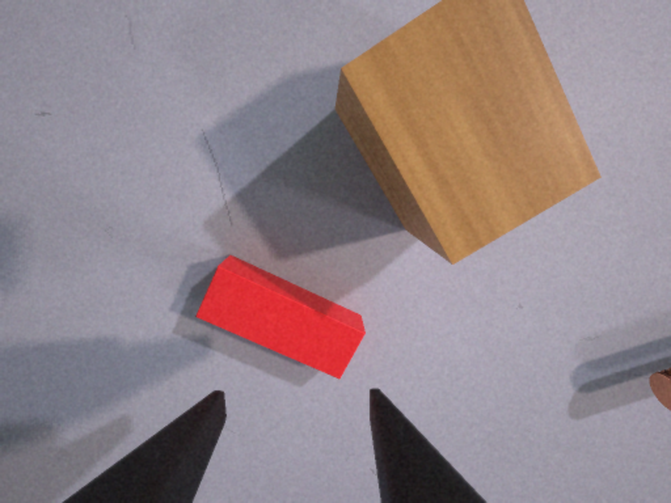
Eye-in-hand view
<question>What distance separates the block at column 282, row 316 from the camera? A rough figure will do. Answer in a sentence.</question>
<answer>The distance between the lens and the block at column 282, row 316 is 127 millimeters.</answer>
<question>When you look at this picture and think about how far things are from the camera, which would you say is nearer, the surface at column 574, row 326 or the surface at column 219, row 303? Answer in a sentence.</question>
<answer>Of the two, the surface at column 574, row 326 and the surface at column 219, row 303, the one nearest the camera is the surface at column 219, row 303.</answer>
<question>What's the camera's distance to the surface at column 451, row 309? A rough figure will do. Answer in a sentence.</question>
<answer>From the lens, the surface at column 451, row 309 is about 147 millimeters away.</answer>
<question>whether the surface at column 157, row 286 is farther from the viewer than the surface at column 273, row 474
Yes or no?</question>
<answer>No</answer>
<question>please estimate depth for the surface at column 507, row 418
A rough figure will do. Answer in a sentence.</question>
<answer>The range from the camera to the surface at column 507, row 418 is 160 millimeters.</answer>
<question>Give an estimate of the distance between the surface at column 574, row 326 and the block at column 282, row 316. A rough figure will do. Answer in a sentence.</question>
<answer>The 3D distance between the surface at column 574, row 326 and the block at column 282, row 316 comes to 123 millimeters.</answer>
